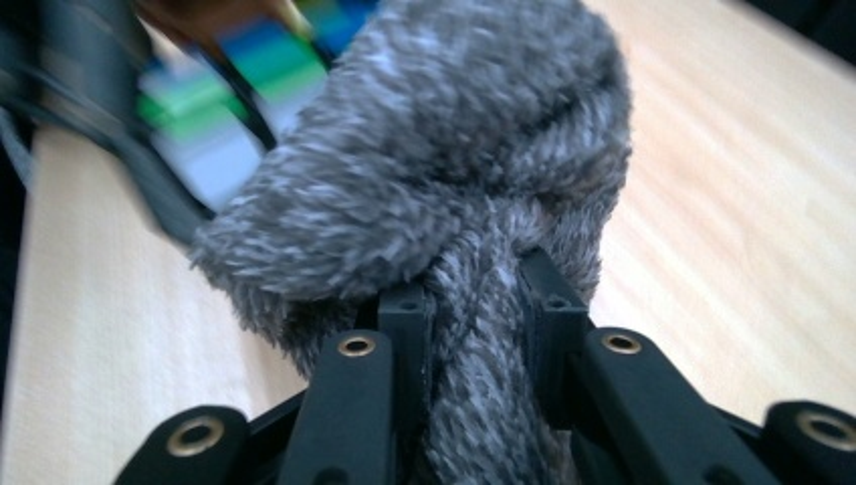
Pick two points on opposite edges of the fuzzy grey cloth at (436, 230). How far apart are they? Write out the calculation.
Real size ≈ 8.4 cm
Edge pixels: (235, 197), (598, 257)
Apparent size = √((598 − 235)² + (257 − 197)²) = 368 px
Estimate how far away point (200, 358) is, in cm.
18.2
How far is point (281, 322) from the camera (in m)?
0.088
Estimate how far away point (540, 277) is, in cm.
8.2
